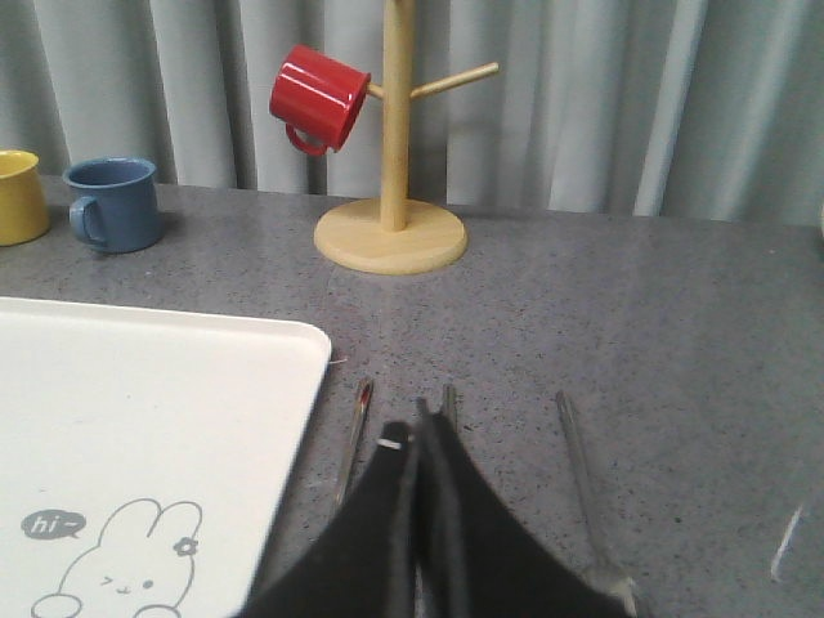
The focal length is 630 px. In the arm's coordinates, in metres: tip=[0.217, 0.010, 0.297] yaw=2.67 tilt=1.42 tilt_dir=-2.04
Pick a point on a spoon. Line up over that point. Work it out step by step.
Spoon: pixel (605, 573)
Spot straight below the gripper: below the image
Offset right in the image ≈ 0.087 m
Offset up in the image ≈ 0.120 m
Image right, in the arm's axes = (cos(yaw), sin(yaw)) = (cos(2.67), sin(2.67)) = (-0.891, 0.454)
Image up, in the arm's axes = (-sin(yaw), cos(yaw)) = (-0.454, -0.891)
Move = offset right × image right + offset up × image up = 0.087 × (-0.891, 0.454) + 0.120 × (-0.454, -0.891) = (-0.132, -0.067) m
Target = tip + move = (0.217, 0.010) + (-0.132, -0.067) = (0.085, -0.057) m
Distance to move = √((-0.132)² + (-0.067)²) = 0.148 m
Lined up before moving (within 0.02 m)? 0.148 ≥ 0.02, so no
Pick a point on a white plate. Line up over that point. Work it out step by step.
White plate: pixel (152, 425)
Spot straight below the gripper: below the image
Offset right in the image ≈ -0.164 m
Offset up in the image ≈ 0.211 m
Image right, in the arm's axes = (cos(yaw), sin(yaw)) = (cos(2.67), sin(2.67)) = (-0.891, 0.454)
Image up, in the arm's axes = (-sin(yaw), cos(yaw)) = (-0.454, -0.891)
Move = offset right × image right + offset up × image up = -0.164 × (-0.891, 0.454) + 0.211 × (-0.454, -0.891) = (0.050, -0.262) m
Target = tip + move = (0.217, 0.010) + (0.050, -0.262) = (0.267, -0.252) m
Distance to move = √(0.050² + (-0.262)²) = 0.267 m
Lined up before moving (within 0.02 m)? 0.267 ≥ 0.02, so no
